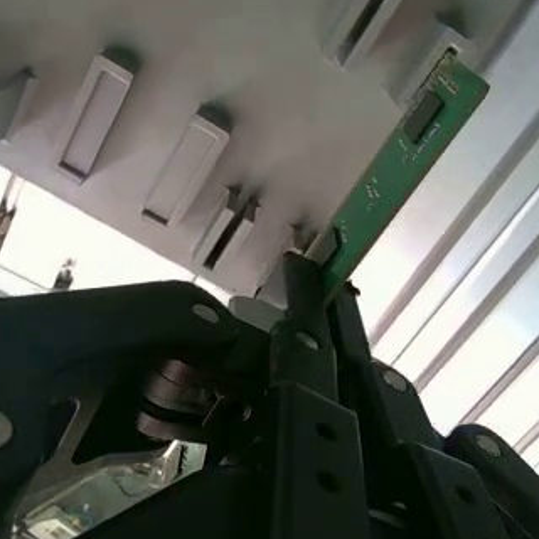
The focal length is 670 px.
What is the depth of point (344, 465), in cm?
9.0
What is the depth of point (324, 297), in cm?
15.4
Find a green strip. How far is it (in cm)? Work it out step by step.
Position in the image: (406, 157)
Edges: (323, 276), (468, 69)
Size in the image = sqrt((468 - 323)^2 + (276 - 69)^2) = 253 px
Real size: about 5.6 cm
Distance = focal length * real size / size in the image = 670 * 5.6 / 253 = 14.8 cm
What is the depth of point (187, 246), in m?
0.331
